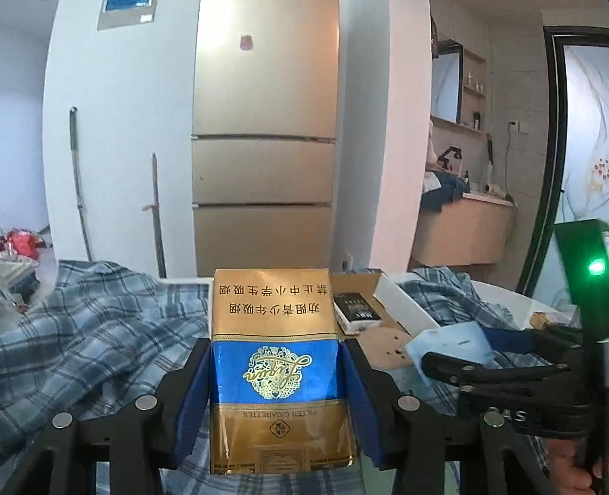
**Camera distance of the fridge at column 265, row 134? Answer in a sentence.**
That's 99 centimetres.

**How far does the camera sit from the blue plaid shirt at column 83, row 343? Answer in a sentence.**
It's about 23 centimetres away.

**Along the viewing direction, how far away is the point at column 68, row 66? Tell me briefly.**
Looks like 99 centimetres.

